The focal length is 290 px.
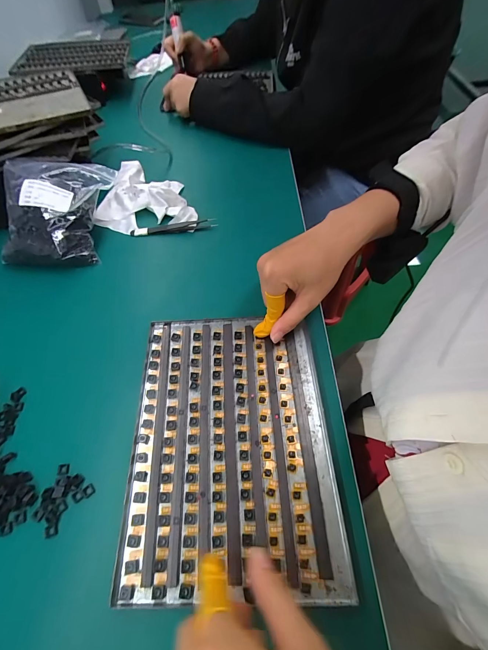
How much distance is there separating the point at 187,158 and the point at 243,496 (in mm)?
556

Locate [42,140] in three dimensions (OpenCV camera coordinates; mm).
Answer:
(-286, -260, 404)

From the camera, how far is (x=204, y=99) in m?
0.524

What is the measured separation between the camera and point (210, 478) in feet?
0.843

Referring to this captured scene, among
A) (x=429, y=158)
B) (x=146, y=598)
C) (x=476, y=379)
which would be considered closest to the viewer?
(x=476, y=379)

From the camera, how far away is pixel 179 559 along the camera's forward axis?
0.225 m

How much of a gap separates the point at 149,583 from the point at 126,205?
0.466 metres

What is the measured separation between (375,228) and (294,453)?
23.2cm

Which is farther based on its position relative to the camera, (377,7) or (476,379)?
(377,7)

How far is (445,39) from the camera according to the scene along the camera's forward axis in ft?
1.904

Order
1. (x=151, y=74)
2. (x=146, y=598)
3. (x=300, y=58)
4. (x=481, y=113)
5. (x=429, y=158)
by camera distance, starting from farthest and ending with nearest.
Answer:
(x=151, y=74)
(x=300, y=58)
(x=429, y=158)
(x=481, y=113)
(x=146, y=598)

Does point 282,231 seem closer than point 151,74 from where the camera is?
Yes

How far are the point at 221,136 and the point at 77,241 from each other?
362mm

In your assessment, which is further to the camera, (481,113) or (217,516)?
(481,113)

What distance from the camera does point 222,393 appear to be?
0.297 meters

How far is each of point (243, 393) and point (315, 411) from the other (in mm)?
72

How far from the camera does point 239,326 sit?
341 millimetres

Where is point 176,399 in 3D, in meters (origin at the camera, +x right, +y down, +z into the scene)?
(-0.070, 0.076, 0.295)

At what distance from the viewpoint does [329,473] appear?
0.849 ft

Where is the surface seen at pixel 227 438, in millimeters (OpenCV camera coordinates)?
(-16, 108, 274)

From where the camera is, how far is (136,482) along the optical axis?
25.3 cm

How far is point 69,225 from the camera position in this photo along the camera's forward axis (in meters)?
0.374

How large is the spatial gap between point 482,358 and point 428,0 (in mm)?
658
